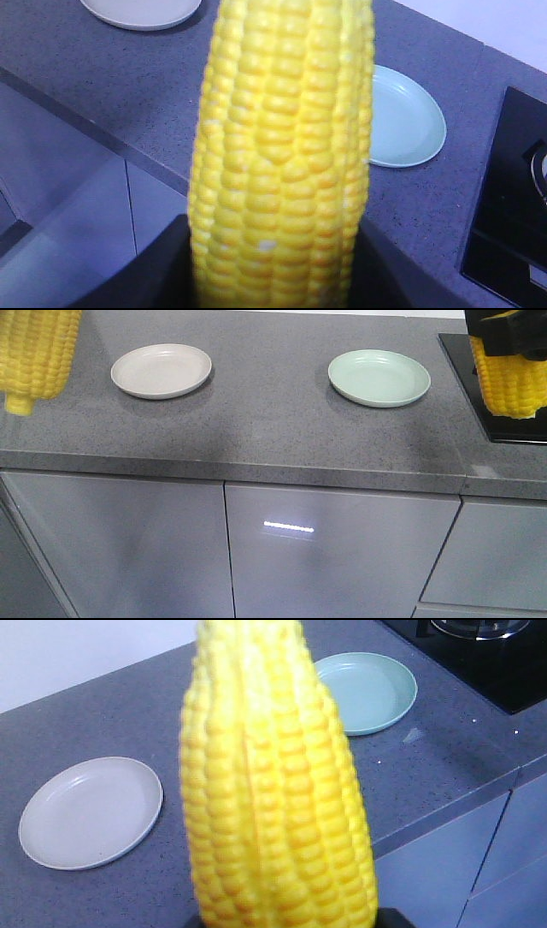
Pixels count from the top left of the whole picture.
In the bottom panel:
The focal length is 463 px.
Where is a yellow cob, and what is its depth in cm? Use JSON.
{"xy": [278, 837], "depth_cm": 9.4}
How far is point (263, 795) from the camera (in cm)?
9.3
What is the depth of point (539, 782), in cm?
69.0
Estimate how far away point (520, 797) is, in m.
0.695
